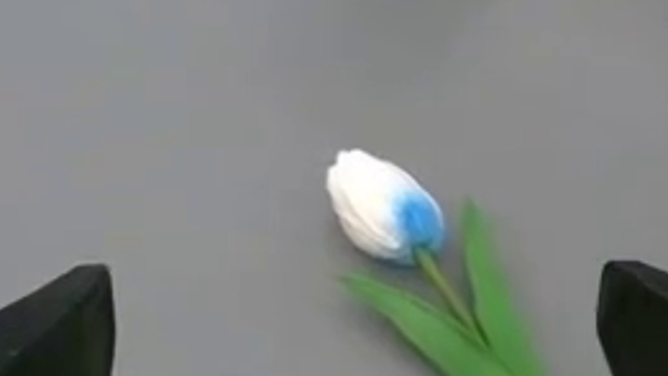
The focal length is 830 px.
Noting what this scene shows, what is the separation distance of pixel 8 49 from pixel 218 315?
0.653 feet

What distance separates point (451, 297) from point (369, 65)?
5.57 inches

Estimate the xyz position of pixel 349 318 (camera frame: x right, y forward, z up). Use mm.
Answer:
(5, 305, -47)

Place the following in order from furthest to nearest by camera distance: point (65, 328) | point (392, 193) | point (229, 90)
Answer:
point (229, 90) > point (392, 193) > point (65, 328)

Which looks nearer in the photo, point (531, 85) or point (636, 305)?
point (636, 305)

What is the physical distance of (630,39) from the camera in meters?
0.411

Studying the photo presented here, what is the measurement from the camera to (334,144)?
1.193 feet

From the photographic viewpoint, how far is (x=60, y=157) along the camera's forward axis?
359mm

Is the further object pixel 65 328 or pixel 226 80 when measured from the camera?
pixel 226 80

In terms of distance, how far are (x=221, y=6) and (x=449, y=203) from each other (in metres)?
0.171

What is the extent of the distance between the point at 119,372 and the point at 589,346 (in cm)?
16.6

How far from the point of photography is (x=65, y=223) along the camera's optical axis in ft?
1.094

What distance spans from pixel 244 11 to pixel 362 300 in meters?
0.186

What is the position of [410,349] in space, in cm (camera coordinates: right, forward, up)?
(2.6, 29.7, -5.7)

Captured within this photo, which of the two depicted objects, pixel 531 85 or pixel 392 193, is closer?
pixel 392 193

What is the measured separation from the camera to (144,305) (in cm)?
30.8

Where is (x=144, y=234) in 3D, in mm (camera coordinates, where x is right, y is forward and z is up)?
(-77, 330, -18)

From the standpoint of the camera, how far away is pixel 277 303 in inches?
12.17

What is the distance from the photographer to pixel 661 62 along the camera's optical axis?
15.77 inches

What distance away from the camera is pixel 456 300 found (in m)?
0.298

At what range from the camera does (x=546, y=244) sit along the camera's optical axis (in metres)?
0.328

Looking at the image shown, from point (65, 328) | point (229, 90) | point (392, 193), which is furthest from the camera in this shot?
point (229, 90)

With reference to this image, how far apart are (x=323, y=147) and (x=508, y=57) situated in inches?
4.17
